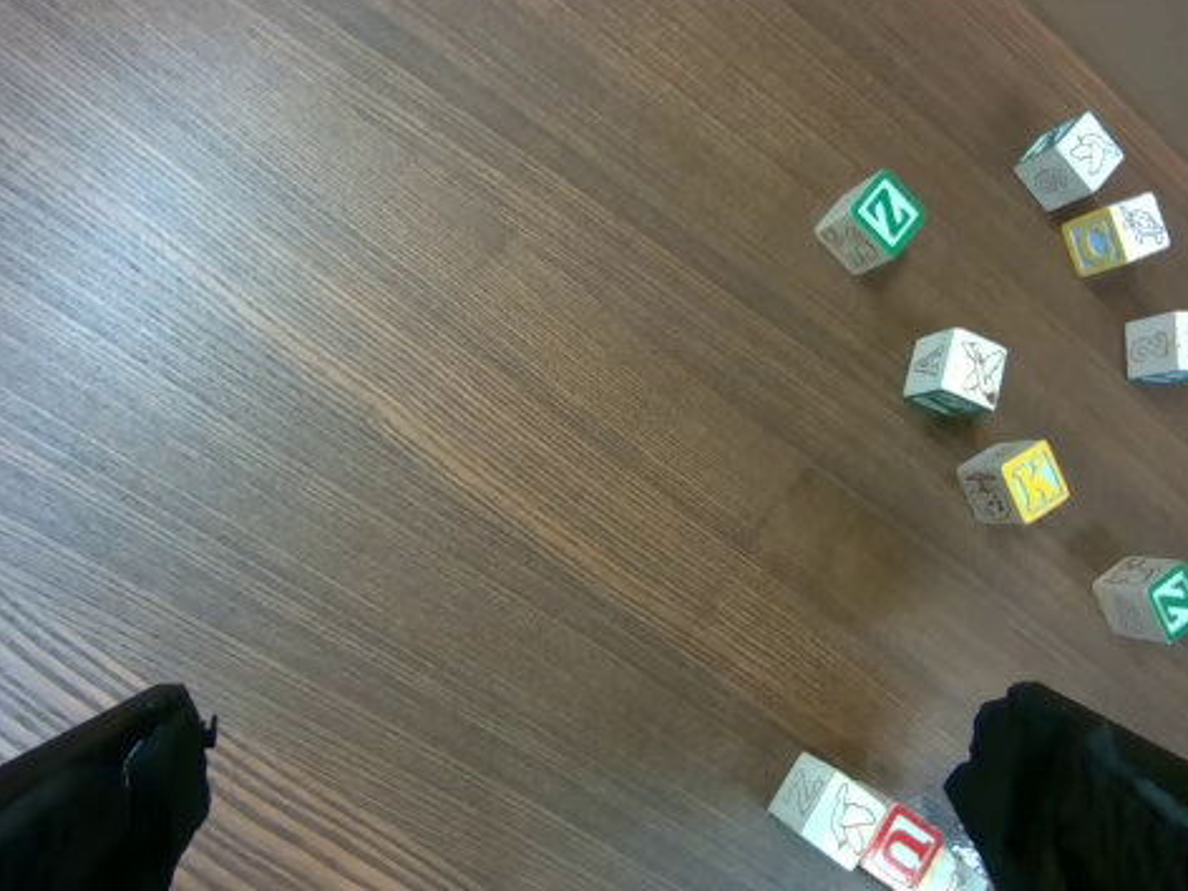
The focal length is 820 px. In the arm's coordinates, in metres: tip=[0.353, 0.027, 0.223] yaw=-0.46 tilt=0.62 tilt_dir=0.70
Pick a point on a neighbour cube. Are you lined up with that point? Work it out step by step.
Neighbour cube: at (1068, 162)
Spot straight below the gripper: (434, 586)
Offset right in the image ≈ 0.292 m
Offset up in the image ≈ 0.202 m
Image right, in the arm's axes = (cos(yaw), sin(yaw)) = (cos(-0.46), sin(-0.46)) = (0.896, -0.444)
Image up, in the arm's axes = (-sin(yaw), cos(yaw)) = (0.444, 0.896)
Move = offset right · image right + offset up · image up = 0.292 · (0.896, -0.444) + 0.202 · (0.444, 0.896) = (0.351, 0.051) m
Goal = tip + move = (0.353, 0.027) + (0.351, 0.051) = (0.704, 0.078) m
Length of the move = √(0.351² + 0.051²) = 0.355 m
Lined up (within 0.02 m)? 0.355 ≥ 0.02, so no
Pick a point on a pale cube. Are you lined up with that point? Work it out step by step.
Pale cube: at (957, 366)
Spot straight below the gripper: (434, 586)
Offset right in the image ≈ 0.223 m
Offset up in the image ≈ 0.097 m
Image right, in the arm's axes = (cos(yaw), sin(yaw)) = (cos(-0.46), sin(-0.46)) = (0.896, -0.444)
Image up, in the arm's axes = (-sin(yaw), cos(yaw)) = (0.444, 0.896)
Move = offset right · image right + offset up · image up = 0.223 · (0.896, -0.444) + 0.097 · (0.444, 0.896) = (0.243, -0.012) m
Goal = tip + move = (0.353, 0.027) + (0.243, -0.012) = (0.596, 0.015) m
Length of the move = √(0.243² + (-0.012)²) = 0.243 m
Lined up (within 0.02 m)? 0.243 ≥ 0.02, so no
